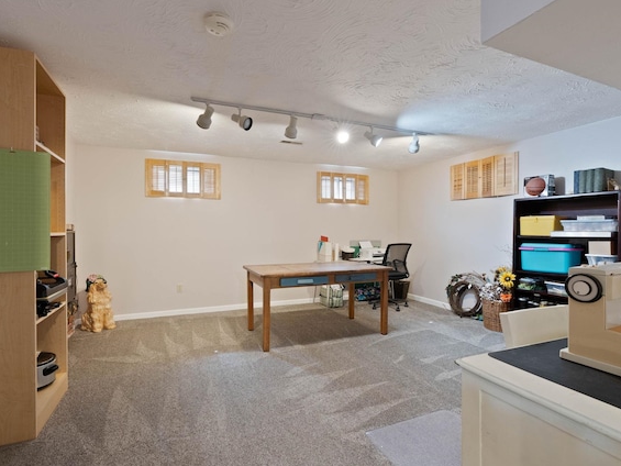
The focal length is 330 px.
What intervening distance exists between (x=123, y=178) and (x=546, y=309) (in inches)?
183

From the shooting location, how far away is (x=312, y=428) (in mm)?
2039

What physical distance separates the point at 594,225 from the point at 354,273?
91.7 inches

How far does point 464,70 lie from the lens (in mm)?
2275

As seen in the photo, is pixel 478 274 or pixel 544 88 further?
pixel 478 274

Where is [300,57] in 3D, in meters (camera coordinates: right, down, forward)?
(-0.07, -1.11, 2.06)

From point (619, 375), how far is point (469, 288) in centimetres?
393

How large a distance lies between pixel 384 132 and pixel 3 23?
10.4ft

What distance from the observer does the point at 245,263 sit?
16.3 ft

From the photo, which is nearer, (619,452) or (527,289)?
(619,452)

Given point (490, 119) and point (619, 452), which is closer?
point (619, 452)

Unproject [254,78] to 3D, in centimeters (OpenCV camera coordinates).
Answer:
(-41, -112, 234)

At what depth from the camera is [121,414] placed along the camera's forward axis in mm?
2116

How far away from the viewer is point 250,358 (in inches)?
121

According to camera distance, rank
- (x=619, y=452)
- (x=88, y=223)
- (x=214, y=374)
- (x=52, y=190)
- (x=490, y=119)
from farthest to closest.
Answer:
1. (x=88, y=223)
2. (x=490, y=119)
3. (x=214, y=374)
4. (x=52, y=190)
5. (x=619, y=452)

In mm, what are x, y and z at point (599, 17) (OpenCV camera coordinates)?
(813, -611, 961)

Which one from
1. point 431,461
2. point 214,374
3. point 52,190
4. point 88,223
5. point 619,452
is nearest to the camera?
point 619,452

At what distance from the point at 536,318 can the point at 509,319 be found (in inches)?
6.4

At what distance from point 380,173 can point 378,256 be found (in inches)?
60.9

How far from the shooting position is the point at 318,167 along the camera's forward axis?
18.0 feet

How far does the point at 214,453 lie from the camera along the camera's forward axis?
1788mm

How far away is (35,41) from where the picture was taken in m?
1.81

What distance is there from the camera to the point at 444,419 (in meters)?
2.15
